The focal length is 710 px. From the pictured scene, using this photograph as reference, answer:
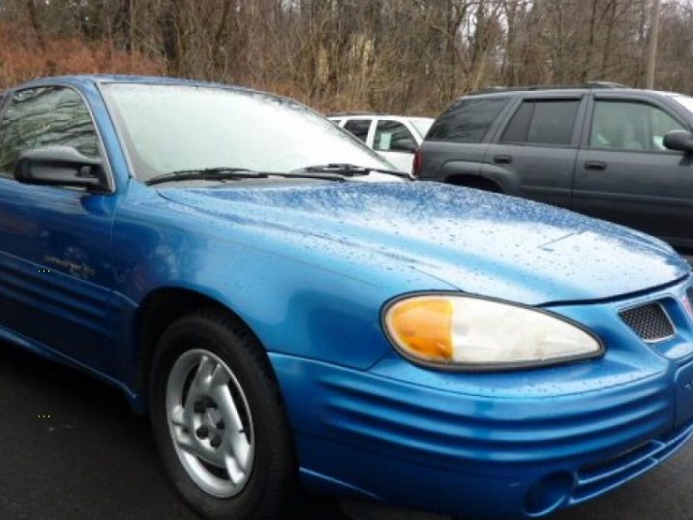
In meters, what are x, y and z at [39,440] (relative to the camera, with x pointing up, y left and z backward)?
(-0.75, 1.28, -2.86)

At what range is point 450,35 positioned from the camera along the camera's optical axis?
83.6ft

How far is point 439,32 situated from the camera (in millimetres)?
25378

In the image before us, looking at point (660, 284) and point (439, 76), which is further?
point (439, 76)

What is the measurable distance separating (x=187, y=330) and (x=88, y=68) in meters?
15.3

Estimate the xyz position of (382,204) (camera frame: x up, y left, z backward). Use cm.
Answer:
(20, -13, -260)

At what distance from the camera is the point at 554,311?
1913mm

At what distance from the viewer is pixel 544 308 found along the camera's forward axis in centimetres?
191

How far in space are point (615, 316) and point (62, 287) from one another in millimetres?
2047

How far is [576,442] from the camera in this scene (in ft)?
5.83

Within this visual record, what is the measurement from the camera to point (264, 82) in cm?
1879

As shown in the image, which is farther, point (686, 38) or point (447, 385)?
point (686, 38)

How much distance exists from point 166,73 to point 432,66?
10.8 metres

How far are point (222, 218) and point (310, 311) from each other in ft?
1.80

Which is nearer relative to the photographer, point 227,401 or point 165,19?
point 227,401

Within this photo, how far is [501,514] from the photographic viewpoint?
5.83ft

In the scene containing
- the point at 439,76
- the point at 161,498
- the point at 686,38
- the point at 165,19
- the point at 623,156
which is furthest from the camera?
the point at 686,38

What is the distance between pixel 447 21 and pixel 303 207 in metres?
24.8

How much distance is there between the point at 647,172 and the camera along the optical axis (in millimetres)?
6309

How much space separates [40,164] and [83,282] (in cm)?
47

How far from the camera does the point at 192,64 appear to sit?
59.9 feet

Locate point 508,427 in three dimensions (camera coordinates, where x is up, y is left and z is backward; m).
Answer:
(-0.40, -0.39, -1.71)

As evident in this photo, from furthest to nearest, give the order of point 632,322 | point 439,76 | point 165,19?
1. point 439,76
2. point 165,19
3. point 632,322
